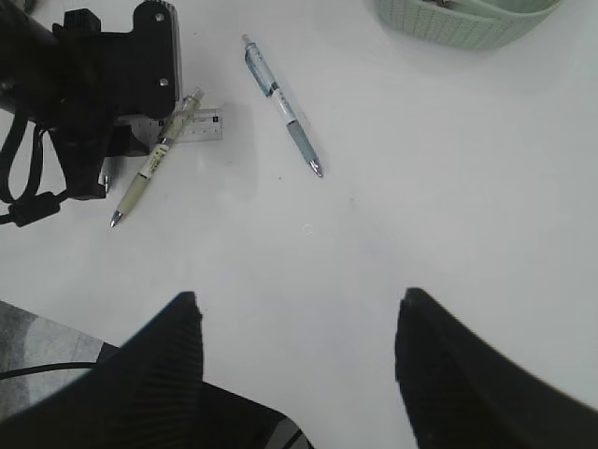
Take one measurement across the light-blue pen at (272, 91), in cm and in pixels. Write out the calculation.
Physical span ≈ 15.2 cm
Edges: (242, 37), (320, 177)
Apparent span = √((320 − 242)² + (177 − 37)²) = 160 px
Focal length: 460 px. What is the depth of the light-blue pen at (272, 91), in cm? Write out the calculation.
Depth = focal length × physical span ÷ apparent span = 460 × 15.2 ÷ 160 = 43.7 cm
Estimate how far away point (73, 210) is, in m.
0.432
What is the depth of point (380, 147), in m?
0.408
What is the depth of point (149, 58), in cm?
27.6
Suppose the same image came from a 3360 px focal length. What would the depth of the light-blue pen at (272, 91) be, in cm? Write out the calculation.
Depth = focal length × physical span ÷ apparent span = 3360 × 15.2 ÷ 160 = 319.2 cm
